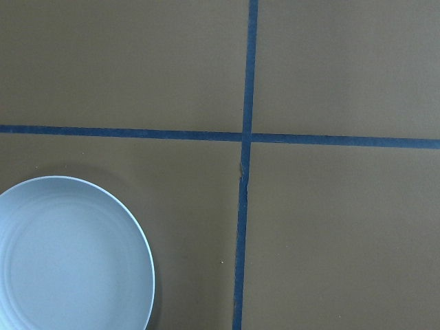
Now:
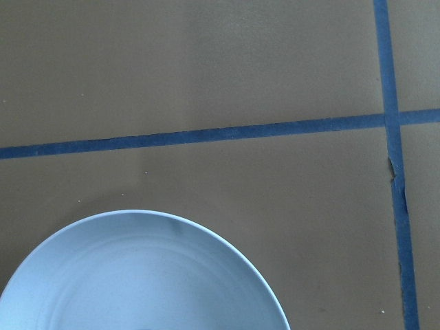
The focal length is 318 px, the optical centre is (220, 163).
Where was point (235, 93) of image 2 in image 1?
[148, 106]
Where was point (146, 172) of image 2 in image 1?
[82, 153]
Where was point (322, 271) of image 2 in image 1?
[188, 232]
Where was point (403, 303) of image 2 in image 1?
[236, 258]
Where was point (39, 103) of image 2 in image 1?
[16, 96]
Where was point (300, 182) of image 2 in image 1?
[182, 172]
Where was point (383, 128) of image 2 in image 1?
[240, 142]
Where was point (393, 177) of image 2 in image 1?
[241, 175]
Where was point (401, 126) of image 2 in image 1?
[251, 143]
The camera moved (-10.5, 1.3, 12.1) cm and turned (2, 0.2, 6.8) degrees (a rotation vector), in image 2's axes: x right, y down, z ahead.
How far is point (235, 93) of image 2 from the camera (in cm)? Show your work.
In image 1: (148, 106)
Lens distortion: small
With the camera's turn undone = (148, 106) rotated by (-2, -0.2, -6.8) degrees = (142, 126)
Disparity in x = 142 - 235 = -93 px
Pixels from centre = 142 - 220 = -78 px
Depth = (focal length × move right - pixels from centre × move ahead) / disparity = (318 × (-10.5) - (-78) × 12.1) / (-93) = (-3339 - (-943.8)) / (-93) = -2395.2 / (-93) = 25.8 cm
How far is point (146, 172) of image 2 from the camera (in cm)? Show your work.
In image 1: (82, 153)
Lens distortion: small
With the camera's turn undone = (82, 153) rotated by (-2, -0.2, -6.8) degrees = (81, 181)
Disparity in x = 81 - 146 = -65 px
Pixels from centre = 81 - 220 = -139 px
Depth = (focal length × move right - pixels from centre × move ahead) / disparity = (318 × (-10.5) - (-139) × 12.1) / (-65) = (-3339 - (-1681.9)) / (-65) = -1657.1 / (-65) = 25.5 cm
